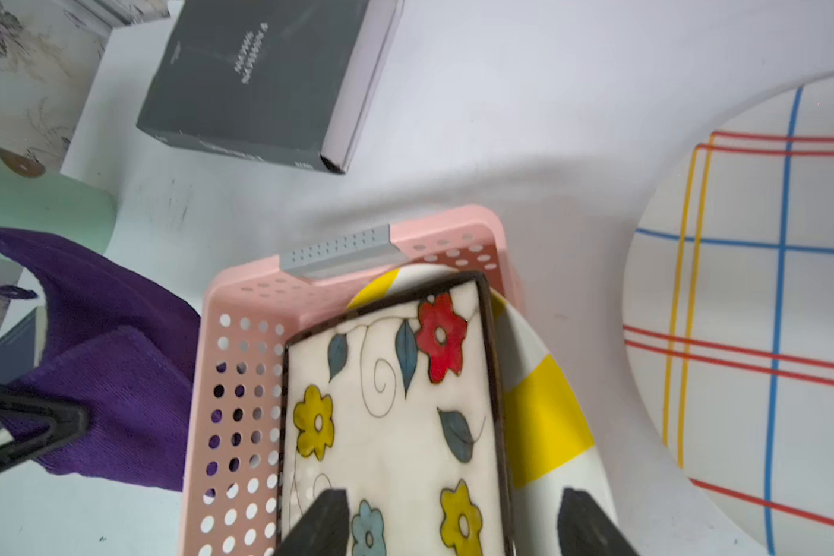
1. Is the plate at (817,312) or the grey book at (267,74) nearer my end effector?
the plate
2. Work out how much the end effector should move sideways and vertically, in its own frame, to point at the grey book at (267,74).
0.174 metres left / 0.085 metres up
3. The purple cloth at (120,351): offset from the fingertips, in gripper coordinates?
0.194 metres left / 0.050 metres down / 0.129 metres forward
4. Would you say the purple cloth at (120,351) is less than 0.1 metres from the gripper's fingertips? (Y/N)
N
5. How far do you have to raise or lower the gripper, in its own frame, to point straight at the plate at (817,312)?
0.021 metres down
